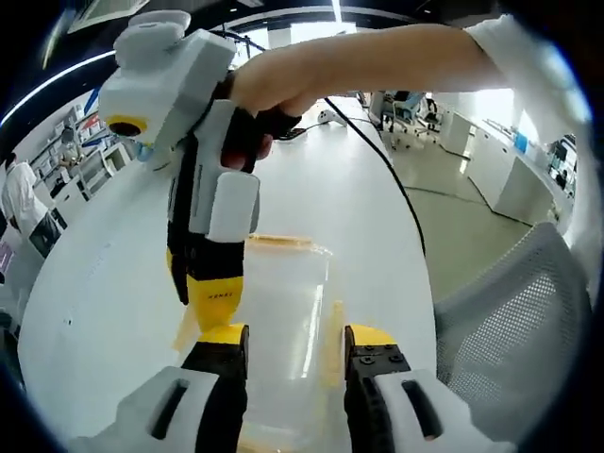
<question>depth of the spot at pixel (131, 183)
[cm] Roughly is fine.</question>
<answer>Around 52 centimeters.</answer>
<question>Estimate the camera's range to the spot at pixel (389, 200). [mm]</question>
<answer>The spot at pixel (389, 200) sits about 335 millimeters away.</answer>
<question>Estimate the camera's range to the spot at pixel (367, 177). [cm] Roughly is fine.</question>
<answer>The depth is 39 centimeters.</answer>
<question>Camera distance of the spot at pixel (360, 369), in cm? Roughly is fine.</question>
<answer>6 centimeters from the camera.</answer>
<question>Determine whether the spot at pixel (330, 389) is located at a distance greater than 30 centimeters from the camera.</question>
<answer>No.</answer>
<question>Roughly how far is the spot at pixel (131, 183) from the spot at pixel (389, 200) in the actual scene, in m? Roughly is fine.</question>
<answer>It comes to 0.80 meters.</answer>
